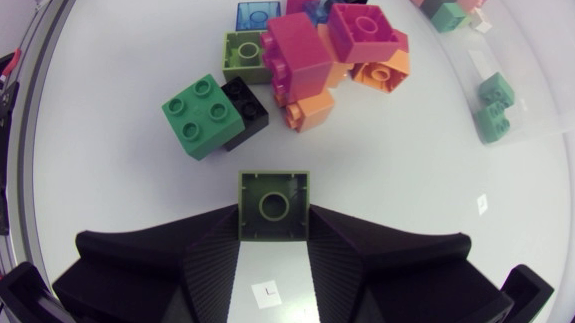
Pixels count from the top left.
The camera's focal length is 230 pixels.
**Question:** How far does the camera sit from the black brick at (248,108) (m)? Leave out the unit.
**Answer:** 0.124

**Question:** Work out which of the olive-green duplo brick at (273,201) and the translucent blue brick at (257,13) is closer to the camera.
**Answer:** olive-green duplo brick

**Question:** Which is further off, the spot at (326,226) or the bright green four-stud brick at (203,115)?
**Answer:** bright green four-stud brick at (203,115)

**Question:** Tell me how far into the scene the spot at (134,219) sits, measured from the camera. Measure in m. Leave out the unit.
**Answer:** 0.125

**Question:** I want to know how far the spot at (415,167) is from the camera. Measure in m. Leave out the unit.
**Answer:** 0.147

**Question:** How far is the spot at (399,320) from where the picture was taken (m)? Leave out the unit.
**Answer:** 0.031

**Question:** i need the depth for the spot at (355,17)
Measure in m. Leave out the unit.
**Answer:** 0.109

